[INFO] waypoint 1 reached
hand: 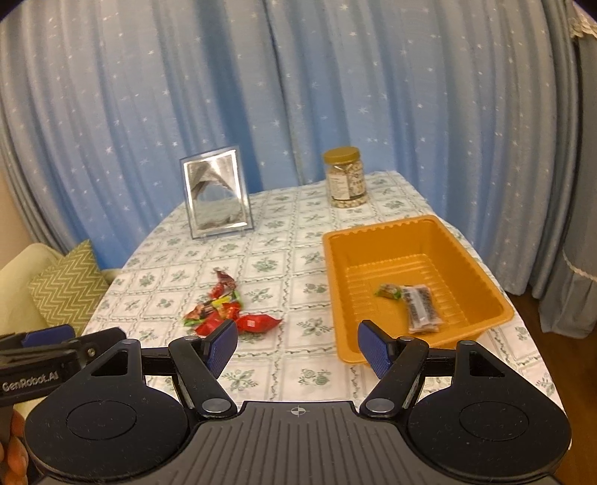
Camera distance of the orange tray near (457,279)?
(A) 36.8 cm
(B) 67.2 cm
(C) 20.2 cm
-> A
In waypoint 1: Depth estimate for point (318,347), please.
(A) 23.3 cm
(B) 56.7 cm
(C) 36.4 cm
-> C
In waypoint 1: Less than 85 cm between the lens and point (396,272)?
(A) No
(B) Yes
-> B
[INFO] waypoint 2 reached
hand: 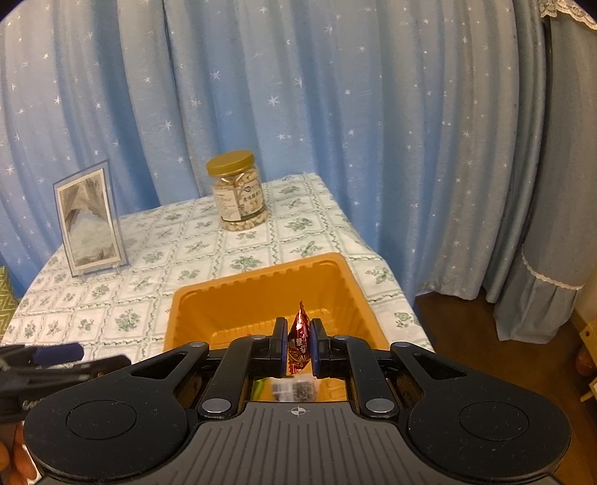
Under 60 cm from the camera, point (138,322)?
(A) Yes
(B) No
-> A
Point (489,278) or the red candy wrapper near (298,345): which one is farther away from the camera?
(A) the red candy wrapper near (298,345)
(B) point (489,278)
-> B
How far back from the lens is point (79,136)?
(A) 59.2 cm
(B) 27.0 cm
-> A
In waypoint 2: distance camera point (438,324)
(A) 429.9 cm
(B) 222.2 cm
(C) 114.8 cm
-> C
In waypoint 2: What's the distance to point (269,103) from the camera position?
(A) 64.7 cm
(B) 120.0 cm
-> A
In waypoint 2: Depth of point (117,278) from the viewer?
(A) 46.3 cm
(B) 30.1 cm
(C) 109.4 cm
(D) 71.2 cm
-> A
